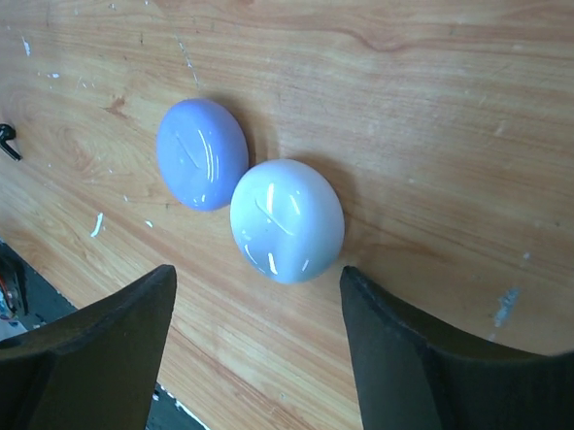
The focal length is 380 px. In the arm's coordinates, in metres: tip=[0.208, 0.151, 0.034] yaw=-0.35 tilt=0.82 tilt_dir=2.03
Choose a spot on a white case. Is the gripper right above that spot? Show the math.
White case: pixel (287, 219)
Going straight down, the gripper lands at: (266, 271)
Error right in the image ≈ 0.011 m
Error up in the image ≈ 0.024 m
Image right, in the arm's axes = (cos(yaw), sin(yaw)) = (cos(-0.35), sin(-0.35)) = (0.939, -0.343)
Image up, in the arm's axes = (-sin(yaw), cos(yaw)) = (0.343, 0.939)
Move = error right × image right + error up × image up = 0.011 × (0.939, -0.343) + 0.024 × (0.343, 0.939) = (0.019, 0.019) m
New position = tip + move = (0.208, 0.151) + (0.019, 0.019) = (0.227, 0.170) m
Length of the move = √(0.019² + 0.019²) = 0.027 m
Lined up (within 0.02 m)? 0.027 ≥ 0.02, so no
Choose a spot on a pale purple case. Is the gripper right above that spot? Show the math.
Pale purple case: pixel (202, 153)
Going straight down, the gripper lands at: (266, 271)
Error right in the image ≈ -0.029 m
Error up in the image ≈ 0.045 m
Image right, in the arm's axes = (cos(yaw), sin(yaw)) = (cos(-0.35), sin(-0.35)) = (0.939, -0.343)
Image up, in the arm's axes = (-sin(yaw), cos(yaw)) = (0.343, 0.939)
Move = error right × image right + error up × image up = -0.029 × (0.939, -0.343) + 0.045 × (0.343, 0.939) = (-0.012, 0.052) m
New position = tip + move = (0.208, 0.151) + (-0.012, 0.052) = (0.196, 0.203) m
Length of the move = √((-0.012)² + 0.052²) = 0.053 m
Lined up (within 0.02 m)? 0.053 ≥ 0.02, so no
